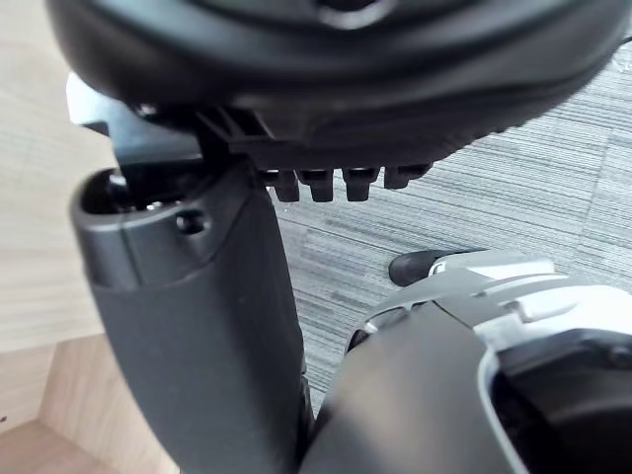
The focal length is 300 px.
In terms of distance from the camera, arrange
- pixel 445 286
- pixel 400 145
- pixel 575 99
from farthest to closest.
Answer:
pixel 575 99 > pixel 445 286 > pixel 400 145

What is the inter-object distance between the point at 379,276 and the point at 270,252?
23.22 inches

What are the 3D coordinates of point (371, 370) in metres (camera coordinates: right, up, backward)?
(0.015, -0.040, -0.093)

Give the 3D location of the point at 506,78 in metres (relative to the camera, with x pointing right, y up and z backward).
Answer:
(0.028, 0.025, -0.045)

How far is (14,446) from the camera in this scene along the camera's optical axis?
57.7 centimetres

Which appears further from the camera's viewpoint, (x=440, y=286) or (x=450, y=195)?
(x=450, y=195)

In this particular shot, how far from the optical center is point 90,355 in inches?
27.21

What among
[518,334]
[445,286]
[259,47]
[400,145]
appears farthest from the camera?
[445,286]

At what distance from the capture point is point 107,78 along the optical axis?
0.05 metres

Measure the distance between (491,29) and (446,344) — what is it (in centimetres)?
8.4

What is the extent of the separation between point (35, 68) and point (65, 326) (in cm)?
25.4

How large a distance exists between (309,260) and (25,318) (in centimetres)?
46.4

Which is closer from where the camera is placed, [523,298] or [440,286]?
[523,298]

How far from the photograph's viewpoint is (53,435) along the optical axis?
2.109 feet

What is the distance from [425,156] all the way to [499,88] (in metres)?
0.03

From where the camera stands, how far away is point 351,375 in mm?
96

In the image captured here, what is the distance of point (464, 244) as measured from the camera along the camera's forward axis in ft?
1.97

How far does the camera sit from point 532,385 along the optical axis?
0.06m

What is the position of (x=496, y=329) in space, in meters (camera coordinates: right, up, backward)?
(0.056, -0.028, -0.096)

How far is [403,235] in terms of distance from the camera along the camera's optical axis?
629 millimetres

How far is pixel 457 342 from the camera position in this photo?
95mm

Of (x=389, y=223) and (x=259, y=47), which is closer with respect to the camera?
(x=259, y=47)

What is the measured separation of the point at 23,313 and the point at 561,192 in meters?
0.82
